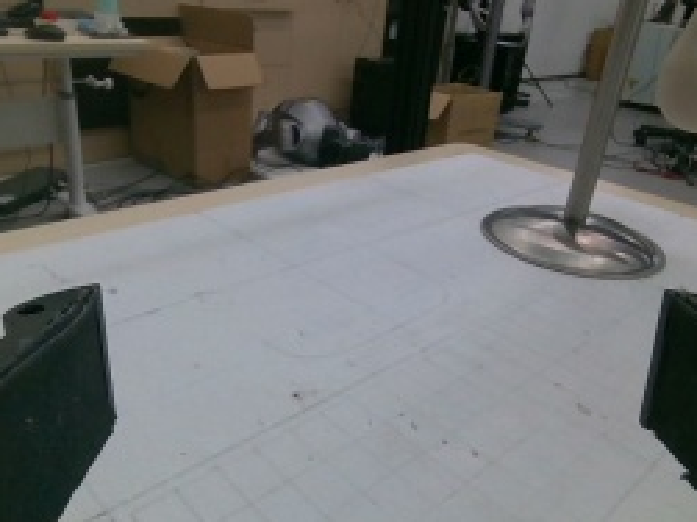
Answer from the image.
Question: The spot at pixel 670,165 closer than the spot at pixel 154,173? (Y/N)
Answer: N

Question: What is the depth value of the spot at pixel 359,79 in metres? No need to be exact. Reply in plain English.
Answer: The camera sees the spot at pixel 359,79 at a depth of 3.3 m.

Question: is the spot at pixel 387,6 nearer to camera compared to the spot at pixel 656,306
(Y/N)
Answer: N

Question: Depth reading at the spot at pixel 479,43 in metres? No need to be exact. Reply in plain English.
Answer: In this image, the depth of the spot at pixel 479,43 is roughly 3.7 m.

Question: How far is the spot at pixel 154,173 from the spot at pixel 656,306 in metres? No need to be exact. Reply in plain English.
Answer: A string stretched from the spot at pixel 154,173 to the spot at pixel 656,306 would measure 2.4 m.

